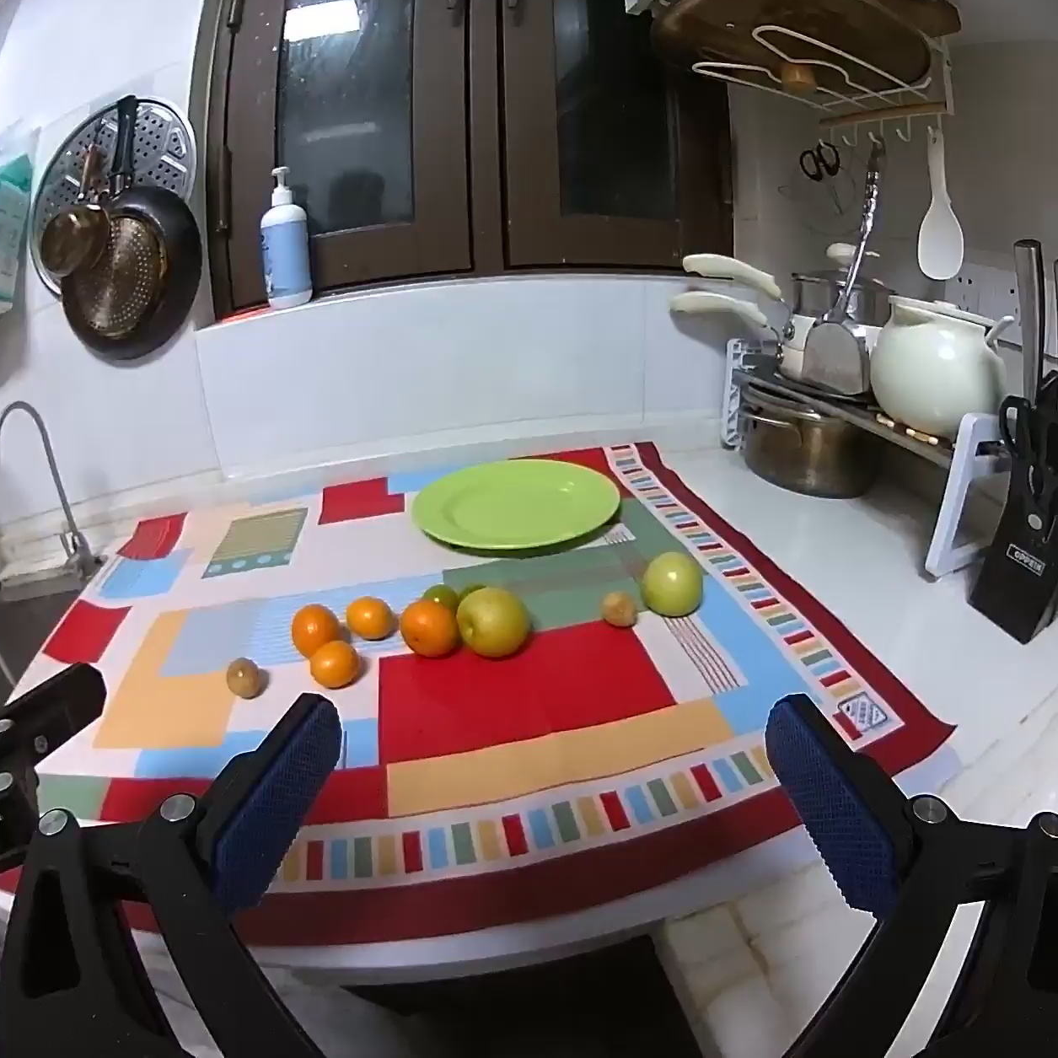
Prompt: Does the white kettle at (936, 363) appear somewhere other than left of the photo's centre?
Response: yes

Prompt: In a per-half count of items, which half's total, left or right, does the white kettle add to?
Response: right

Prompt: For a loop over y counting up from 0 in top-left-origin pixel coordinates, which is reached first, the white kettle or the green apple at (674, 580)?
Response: the white kettle

